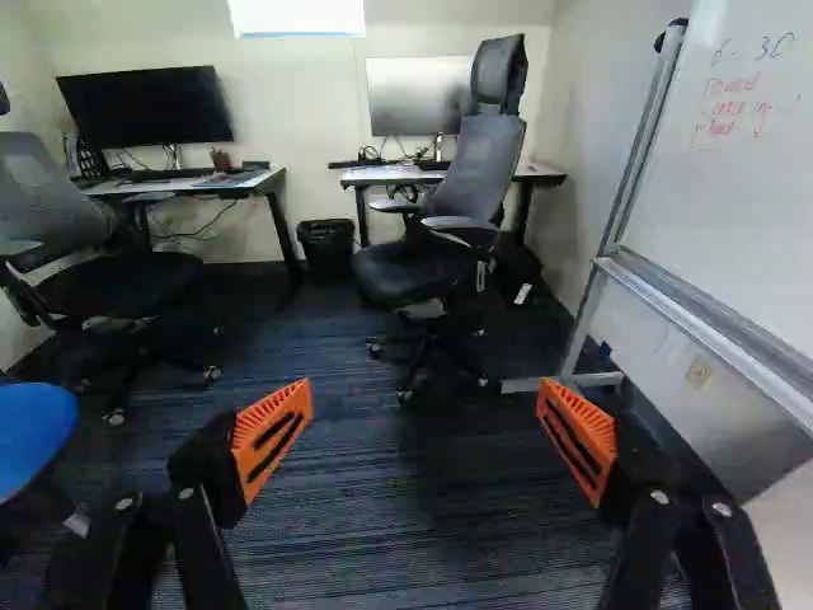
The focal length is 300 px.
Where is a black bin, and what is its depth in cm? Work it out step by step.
Location: (325, 240)
Edges: (305, 252), (352, 248)
Size in the image = √((352 − 305)² + (252 − 248)²) = 47 px
Physical size ≈ 31.8 cm
Depth = focal length × physical size / size in the image = 300 × 31.8 / 47 = 203.0 cm
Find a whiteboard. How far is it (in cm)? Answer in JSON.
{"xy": [720, 216], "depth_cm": 60.7}
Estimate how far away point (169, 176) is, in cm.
176.9
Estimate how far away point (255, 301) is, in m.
2.006
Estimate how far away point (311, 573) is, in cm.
82.6
